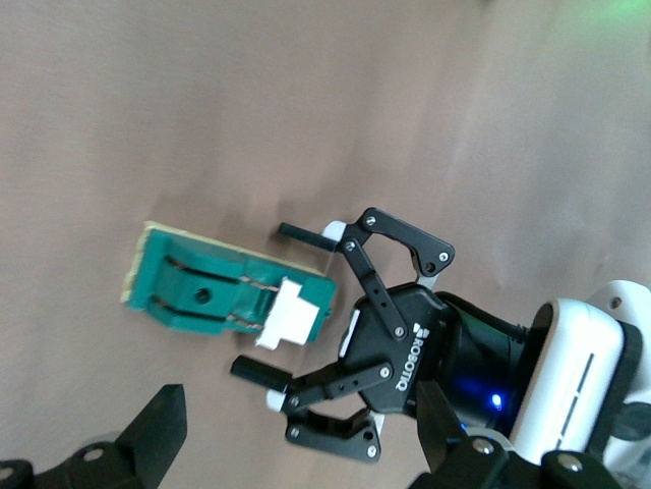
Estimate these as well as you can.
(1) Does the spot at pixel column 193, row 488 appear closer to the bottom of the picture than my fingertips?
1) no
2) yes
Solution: 2
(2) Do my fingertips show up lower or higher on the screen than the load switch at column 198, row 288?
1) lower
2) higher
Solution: 1
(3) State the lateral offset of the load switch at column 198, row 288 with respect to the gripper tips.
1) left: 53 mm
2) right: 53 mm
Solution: 1
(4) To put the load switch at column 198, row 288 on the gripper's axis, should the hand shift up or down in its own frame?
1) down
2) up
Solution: 2
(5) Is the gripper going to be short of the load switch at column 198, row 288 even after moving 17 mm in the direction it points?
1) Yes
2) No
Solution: 1
